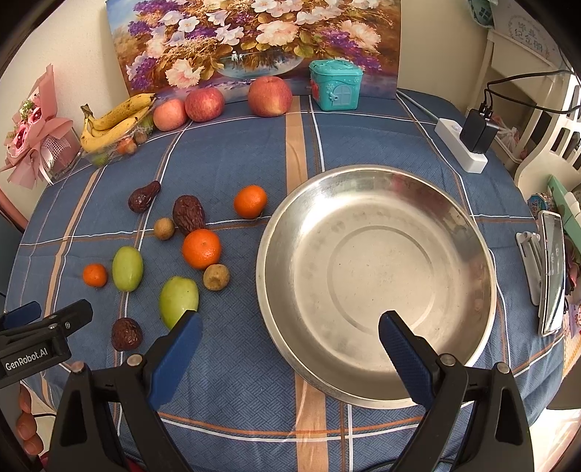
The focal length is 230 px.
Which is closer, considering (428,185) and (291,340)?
(291,340)

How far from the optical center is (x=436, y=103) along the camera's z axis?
0.387m

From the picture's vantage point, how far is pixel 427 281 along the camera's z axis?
0.192 meters

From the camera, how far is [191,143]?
12.90 inches

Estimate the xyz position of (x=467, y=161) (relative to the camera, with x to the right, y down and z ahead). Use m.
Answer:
(0.276, -0.123, 0.259)

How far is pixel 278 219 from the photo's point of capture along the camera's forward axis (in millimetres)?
202

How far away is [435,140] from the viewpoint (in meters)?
0.305

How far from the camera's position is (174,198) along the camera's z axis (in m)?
0.271

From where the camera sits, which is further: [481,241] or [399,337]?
[481,241]

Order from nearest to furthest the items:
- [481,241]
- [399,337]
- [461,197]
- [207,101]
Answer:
1. [399,337]
2. [481,241]
3. [461,197]
4. [207,101]

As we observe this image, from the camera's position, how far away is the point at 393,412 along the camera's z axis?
5.22 inches

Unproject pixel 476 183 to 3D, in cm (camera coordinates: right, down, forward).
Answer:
(28.1, -8.5, 25.0)

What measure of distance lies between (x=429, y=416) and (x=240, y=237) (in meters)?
0.220

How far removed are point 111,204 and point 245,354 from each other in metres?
0.323

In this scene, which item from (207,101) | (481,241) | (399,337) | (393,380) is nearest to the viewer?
(399,337)

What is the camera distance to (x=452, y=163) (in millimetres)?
274

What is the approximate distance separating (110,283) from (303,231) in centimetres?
24.7

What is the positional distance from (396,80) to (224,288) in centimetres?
48.9

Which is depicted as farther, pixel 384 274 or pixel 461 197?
pixel 461 197

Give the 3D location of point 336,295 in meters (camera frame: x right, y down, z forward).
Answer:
(0.041, 0.053, 0.194)

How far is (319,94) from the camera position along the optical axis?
333 millimetres

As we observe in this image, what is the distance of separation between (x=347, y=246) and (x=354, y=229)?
0.070ft

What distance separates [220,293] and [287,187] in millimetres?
140
